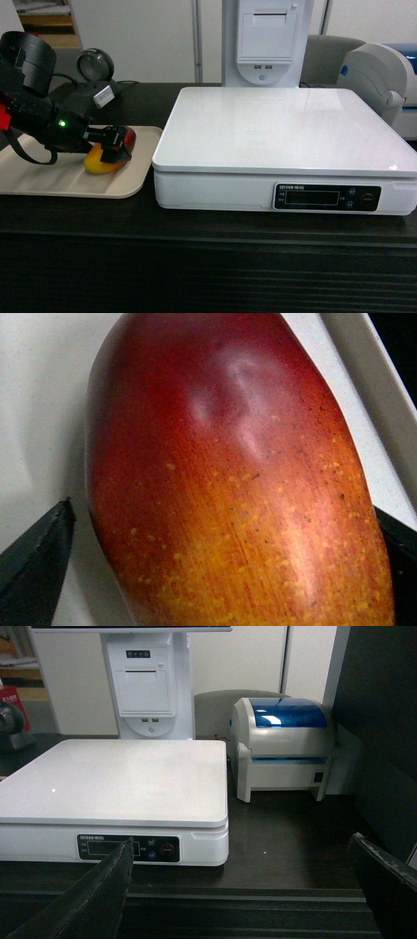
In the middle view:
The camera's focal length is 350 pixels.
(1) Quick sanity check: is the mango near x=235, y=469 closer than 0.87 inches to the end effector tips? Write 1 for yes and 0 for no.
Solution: 0
